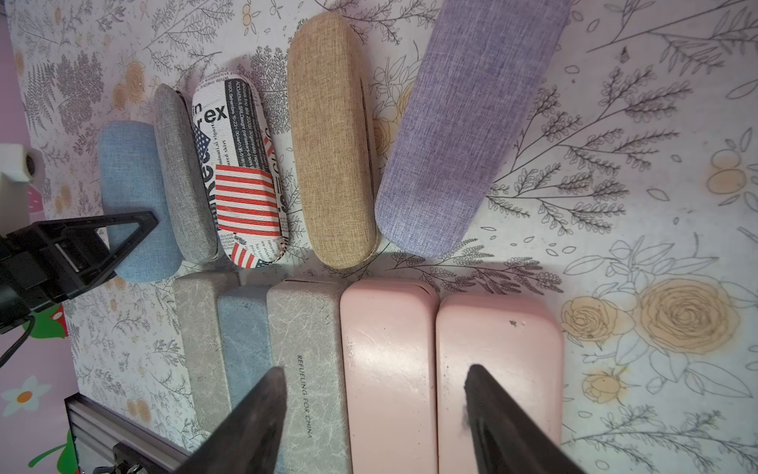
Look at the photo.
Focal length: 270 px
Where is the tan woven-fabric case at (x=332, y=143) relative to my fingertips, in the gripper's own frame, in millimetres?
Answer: 31 millimetres to the left, 59 millimetres up, 125 millimetres forward.
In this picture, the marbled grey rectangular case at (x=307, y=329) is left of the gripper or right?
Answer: Left.
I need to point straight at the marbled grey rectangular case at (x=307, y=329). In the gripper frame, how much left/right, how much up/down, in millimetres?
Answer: 54 millimetres to the left, 67 millimetres down.
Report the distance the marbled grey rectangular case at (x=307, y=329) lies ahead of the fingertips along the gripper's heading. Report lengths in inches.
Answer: About 3.6 inches.
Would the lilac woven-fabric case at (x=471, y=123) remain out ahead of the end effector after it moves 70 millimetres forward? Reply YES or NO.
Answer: YES.
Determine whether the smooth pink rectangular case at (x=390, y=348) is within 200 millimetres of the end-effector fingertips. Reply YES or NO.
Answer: YES.
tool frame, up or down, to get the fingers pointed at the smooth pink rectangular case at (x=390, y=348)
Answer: Down.
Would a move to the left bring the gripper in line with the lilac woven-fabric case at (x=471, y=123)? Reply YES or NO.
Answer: NO.
